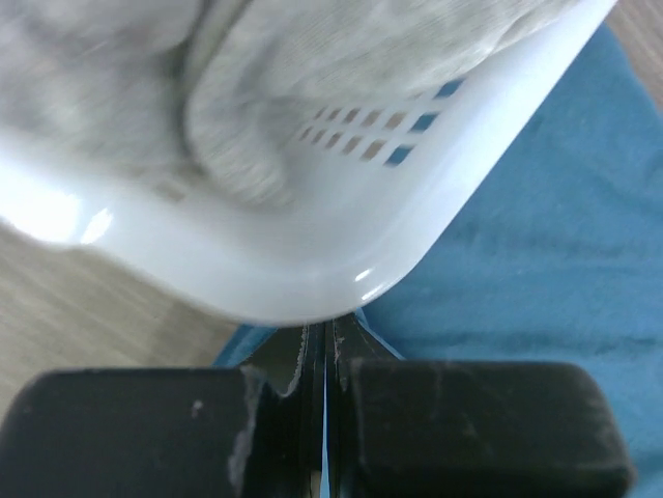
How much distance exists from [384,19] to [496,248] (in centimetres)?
15.9

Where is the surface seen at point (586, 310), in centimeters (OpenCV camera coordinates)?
(14.2, 3.3, 22.5)

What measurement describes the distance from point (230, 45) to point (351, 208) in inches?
1.68

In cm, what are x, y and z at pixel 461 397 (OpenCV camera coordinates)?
(1.0, 1.2, 3.3)

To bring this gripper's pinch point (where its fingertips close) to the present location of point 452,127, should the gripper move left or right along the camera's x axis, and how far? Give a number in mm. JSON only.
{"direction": "right", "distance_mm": 30}

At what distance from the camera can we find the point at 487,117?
90 mm

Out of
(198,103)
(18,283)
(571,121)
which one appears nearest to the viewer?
(198,103)

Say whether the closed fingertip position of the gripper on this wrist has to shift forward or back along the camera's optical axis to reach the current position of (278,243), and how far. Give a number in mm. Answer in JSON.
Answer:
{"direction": "back", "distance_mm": 57}

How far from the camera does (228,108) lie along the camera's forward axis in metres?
0.089

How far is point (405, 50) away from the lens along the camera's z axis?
0.085 meters

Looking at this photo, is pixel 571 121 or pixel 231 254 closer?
pixel 231 254

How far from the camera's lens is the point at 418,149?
9.5 centimetres

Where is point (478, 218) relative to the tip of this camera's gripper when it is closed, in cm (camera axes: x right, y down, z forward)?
(7.7, -3.5, 5.6)

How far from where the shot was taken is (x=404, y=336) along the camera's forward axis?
0.209m

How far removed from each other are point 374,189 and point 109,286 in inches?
5.53

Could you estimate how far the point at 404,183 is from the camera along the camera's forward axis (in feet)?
0.303

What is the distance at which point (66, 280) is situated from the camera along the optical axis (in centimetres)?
17.6

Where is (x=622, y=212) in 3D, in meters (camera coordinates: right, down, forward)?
(0.155, -0.021, 0.215)

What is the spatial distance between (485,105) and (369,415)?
8.0 centimetres

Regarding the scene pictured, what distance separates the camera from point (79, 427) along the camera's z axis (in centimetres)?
3.1

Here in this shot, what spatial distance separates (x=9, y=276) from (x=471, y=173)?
188mm

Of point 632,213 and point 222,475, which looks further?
point 632,213

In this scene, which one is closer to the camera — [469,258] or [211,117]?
[211,117]

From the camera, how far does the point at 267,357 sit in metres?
0.085

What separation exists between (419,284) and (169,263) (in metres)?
0.150

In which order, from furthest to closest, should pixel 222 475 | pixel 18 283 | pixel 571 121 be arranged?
1. pixel 571 121
2. pixel 18 283
3. pixel 222 475

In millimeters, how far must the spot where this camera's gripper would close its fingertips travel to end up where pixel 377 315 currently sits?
62
